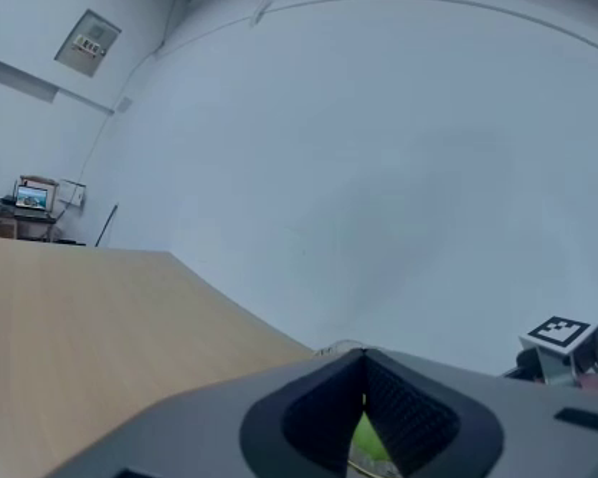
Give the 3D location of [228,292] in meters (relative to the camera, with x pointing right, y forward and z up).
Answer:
(-0.250, 0.768, -0.183)

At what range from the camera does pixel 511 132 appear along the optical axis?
36.2cm

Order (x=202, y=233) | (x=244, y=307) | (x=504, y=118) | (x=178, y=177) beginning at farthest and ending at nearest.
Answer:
(x=178, y=177) > (x=202, y=233) > (x=244, y=307) > (x=504, y=118)

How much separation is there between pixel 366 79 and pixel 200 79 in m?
1.054

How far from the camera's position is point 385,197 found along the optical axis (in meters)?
0.526

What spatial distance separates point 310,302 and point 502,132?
2.357 feet

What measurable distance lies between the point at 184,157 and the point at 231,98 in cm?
35.8

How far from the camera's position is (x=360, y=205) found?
0.558m

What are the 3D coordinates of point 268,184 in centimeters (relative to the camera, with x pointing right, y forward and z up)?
(-10.3, 72.6, 17.9)

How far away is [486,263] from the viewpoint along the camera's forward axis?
0.382m

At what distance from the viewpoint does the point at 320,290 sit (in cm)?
59.1

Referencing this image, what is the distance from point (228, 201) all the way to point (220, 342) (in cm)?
49.1

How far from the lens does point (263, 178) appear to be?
74.2cm

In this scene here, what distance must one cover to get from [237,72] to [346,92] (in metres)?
0.658

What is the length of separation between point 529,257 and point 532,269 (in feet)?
0.099

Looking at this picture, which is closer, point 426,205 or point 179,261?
point 426,205

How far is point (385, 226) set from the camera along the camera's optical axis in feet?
1.702

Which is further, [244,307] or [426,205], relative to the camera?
[244,307]

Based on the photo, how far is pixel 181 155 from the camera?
105.1 centimetres

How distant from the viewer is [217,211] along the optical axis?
33.11 inches

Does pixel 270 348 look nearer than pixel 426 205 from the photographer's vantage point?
No

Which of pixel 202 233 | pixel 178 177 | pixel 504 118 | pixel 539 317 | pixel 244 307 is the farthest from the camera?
pixel 178 177

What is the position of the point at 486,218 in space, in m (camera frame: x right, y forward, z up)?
(0.442, 0.390, 0.052)
